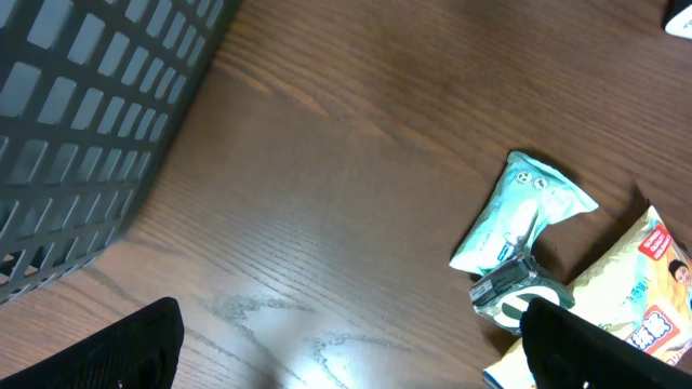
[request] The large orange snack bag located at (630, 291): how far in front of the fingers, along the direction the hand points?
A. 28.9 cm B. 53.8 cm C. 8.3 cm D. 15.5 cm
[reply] D. 15.5 cm
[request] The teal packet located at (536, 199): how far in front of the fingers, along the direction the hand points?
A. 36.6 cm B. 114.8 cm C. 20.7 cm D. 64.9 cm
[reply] C. 20.7 cm
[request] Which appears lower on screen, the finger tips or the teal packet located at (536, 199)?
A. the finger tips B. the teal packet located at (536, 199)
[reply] A. the finger tips
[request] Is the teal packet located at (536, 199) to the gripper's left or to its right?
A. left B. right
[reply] B. right
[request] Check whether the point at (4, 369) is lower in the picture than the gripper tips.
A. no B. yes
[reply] B. yes
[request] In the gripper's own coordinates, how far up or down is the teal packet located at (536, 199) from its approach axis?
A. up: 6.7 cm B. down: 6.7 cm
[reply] B. down: 6.7 cm
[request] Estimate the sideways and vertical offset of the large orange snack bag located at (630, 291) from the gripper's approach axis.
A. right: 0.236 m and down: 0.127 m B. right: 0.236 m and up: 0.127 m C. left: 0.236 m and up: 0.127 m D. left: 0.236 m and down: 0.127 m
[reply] A. right: 0.236 m and down: 0.127 m
